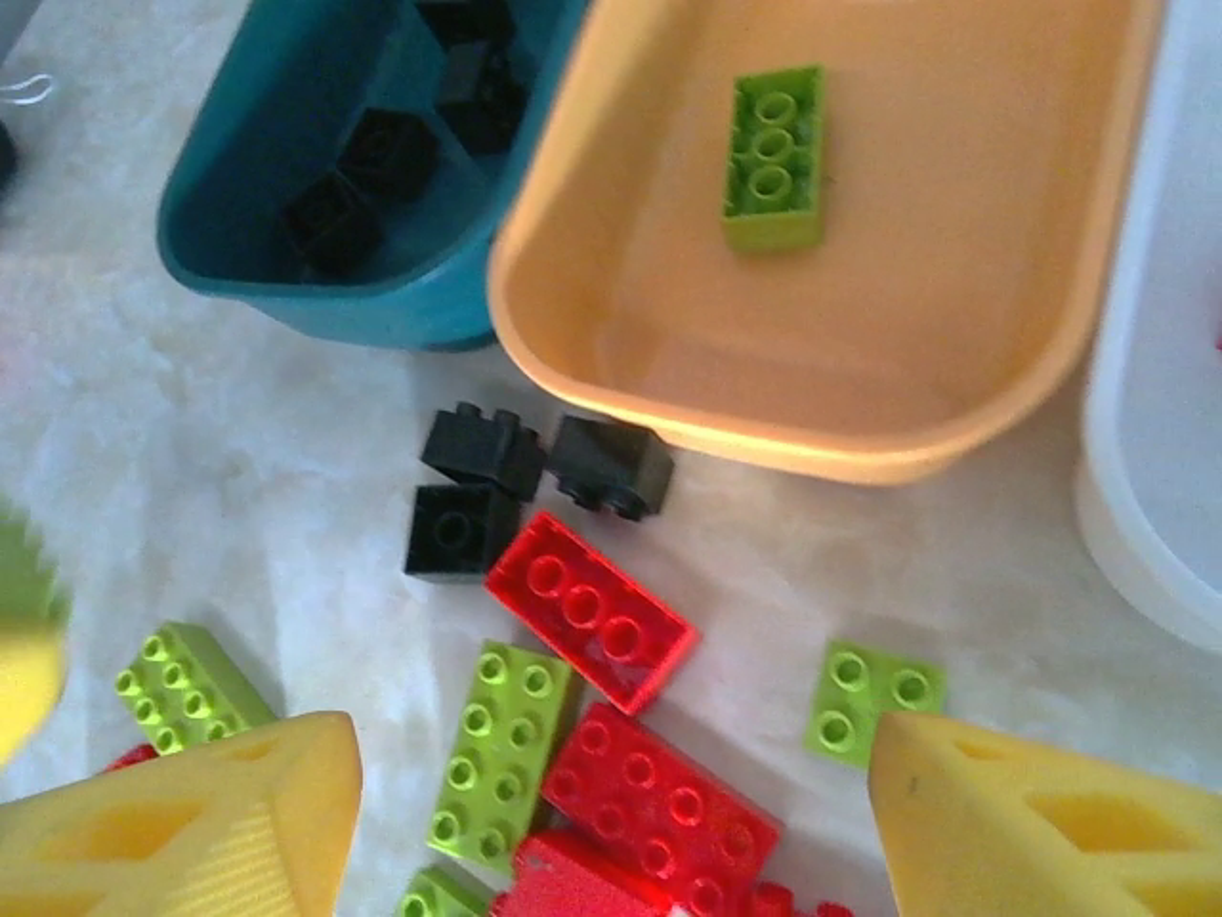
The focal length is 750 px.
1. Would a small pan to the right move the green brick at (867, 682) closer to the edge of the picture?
No
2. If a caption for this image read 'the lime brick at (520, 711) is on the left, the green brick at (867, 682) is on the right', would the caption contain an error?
No
